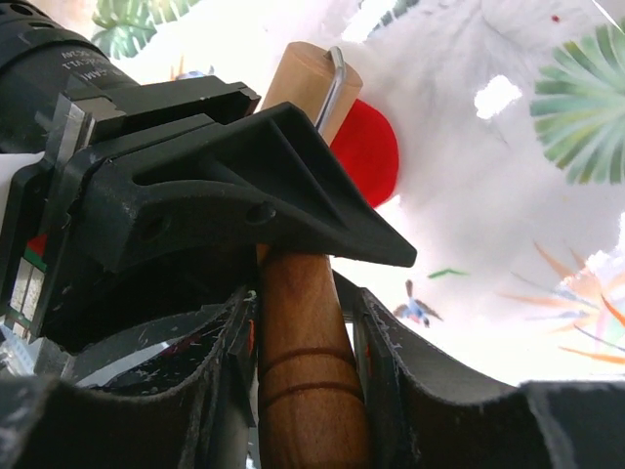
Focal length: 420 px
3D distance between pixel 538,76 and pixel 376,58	0.086 meters
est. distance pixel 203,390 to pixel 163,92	0.088 meters
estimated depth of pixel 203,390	0.067 meters
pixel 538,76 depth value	0.198 meters
